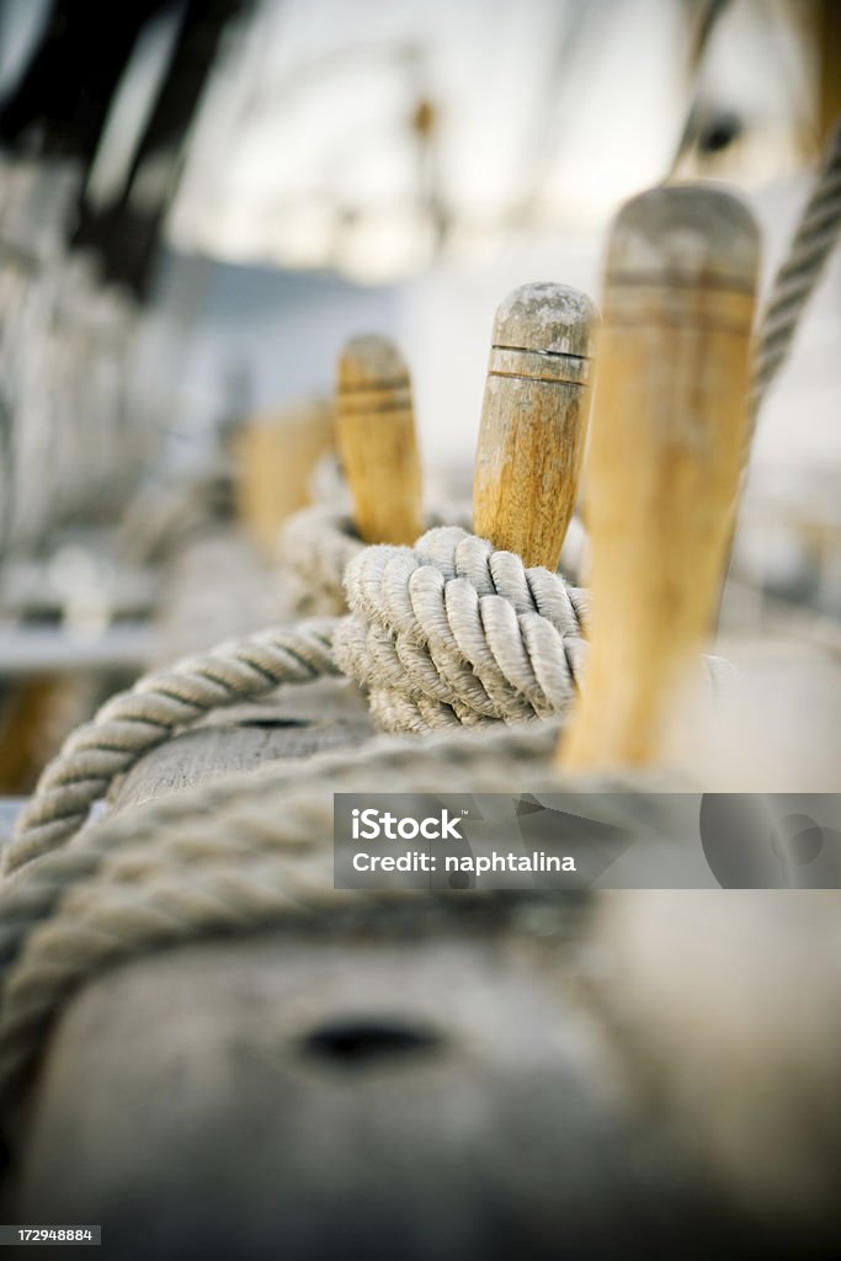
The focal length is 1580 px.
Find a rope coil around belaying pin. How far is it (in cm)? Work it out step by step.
Pixel: (389, 643)
Edge pixels: (42, 775), (581, 592)
Apparent size = √((581 - 42)² + (775 - 592)²) = 569 px
Physical size ≈ 21.9 cm
Distance from the camera = focal length × physical size / apparent size = 1580 × 21.9 / 569 = 60.8 cm
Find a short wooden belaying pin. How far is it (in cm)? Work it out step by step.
Pixel: (661, 463)
Edge pixels: (626, 760), (696, 191)
Apparent size = √((696 - 626)² + (760 - 191)²) = 573 px
Physical size ≈ 16.5 cm
Distance from the camera = focal length × physical size / apparent size = 1580 × 16.5 / 573 = 45.5 cm
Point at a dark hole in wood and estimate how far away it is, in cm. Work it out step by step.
Pixel: (367, 1042)
Edge pixels: (303, 1044), (440, 1039)
Apparent size = √((440 - 303)² + (1044 - 1039)²) = 137 px
Physical size ≈ 3.7 cm
Distance from the camera = focal length × physical size / apparent size = 1580 × 3.7 / 137 = 42.7 cm
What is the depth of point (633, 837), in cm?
44.8
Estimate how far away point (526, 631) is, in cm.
55.6
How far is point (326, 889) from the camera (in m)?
0.451
